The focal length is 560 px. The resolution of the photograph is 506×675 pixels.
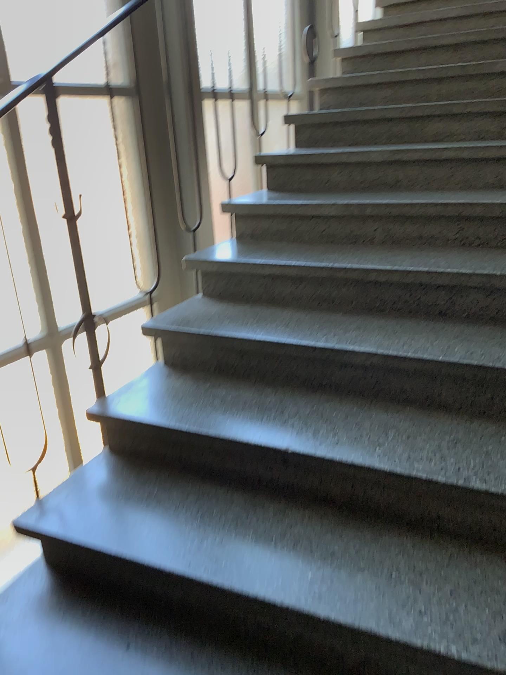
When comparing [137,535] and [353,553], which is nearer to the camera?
[353,553]

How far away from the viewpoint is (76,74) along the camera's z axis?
6.97 ft

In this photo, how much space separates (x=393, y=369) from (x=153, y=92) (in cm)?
158

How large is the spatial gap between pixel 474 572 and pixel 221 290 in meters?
1.23

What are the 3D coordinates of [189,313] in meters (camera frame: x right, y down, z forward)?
(-0.22, -0.06, 1.97)

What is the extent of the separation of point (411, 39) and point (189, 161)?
1601 millimetres

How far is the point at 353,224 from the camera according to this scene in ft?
6.74

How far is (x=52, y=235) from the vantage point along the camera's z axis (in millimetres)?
2139

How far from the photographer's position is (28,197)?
1610mm

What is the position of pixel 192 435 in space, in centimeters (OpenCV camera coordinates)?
(-16, 29, 152)

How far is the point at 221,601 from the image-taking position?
121cm

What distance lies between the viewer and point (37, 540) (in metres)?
1.41

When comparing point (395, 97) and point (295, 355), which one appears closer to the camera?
point (295, 355)

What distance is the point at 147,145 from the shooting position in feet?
7.87

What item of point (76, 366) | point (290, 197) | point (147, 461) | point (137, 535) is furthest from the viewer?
point (290, 197)

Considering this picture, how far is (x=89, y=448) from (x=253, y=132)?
155 centimetres

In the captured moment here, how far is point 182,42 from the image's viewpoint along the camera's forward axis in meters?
2.30

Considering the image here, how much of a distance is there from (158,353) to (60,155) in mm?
728

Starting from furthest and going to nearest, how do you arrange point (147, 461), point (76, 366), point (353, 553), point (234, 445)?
point (76, 366) → point (147, 461) → point (234, 445) → point (353, 553)

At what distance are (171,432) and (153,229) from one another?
4.16 ft

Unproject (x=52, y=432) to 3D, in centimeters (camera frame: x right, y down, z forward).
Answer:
(-76, 39, 215)

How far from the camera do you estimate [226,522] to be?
1.39m

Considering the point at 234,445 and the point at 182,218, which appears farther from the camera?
the point at 182,218
